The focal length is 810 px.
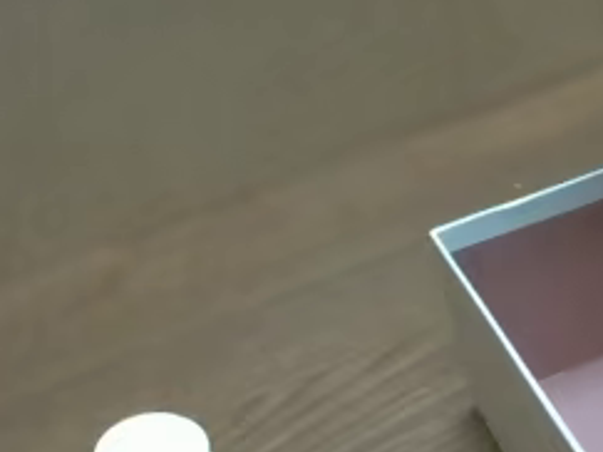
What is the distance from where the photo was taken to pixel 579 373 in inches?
13.25

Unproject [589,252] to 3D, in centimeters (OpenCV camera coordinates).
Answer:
(11.7, 1.0, 31.6)

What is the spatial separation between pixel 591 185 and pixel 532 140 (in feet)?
0.817

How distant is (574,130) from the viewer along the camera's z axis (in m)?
0.540

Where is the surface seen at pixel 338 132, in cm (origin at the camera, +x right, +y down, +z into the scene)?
(3.0, -6.8, 61.2)

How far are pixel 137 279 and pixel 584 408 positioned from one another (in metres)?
0.327

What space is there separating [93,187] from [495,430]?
1.245 ft

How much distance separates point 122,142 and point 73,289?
10.7cm

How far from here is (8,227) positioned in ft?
1.966

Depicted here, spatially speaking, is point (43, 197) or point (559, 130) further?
point (43, 197)

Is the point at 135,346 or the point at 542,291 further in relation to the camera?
the point at 135,346

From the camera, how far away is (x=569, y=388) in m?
0.331

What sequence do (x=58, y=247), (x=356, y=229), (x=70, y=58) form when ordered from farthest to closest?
1. (x=58, y=247)
2. (x=70, y=58)
3. (x=356, y=229)

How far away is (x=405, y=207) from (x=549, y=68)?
0.192m

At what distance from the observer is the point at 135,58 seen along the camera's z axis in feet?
1.866

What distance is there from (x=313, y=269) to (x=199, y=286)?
0.077 m

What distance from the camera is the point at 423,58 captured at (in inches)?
23.59

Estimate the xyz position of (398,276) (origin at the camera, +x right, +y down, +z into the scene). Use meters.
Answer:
(0.056, 0.029, 0.454)

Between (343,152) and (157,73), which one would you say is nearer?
(157,73)

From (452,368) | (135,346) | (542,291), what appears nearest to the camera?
(542,291)

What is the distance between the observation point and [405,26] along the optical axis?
1.930 ft

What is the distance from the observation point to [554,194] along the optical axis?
303 mm

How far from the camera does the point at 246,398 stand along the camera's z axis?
40.2 cm
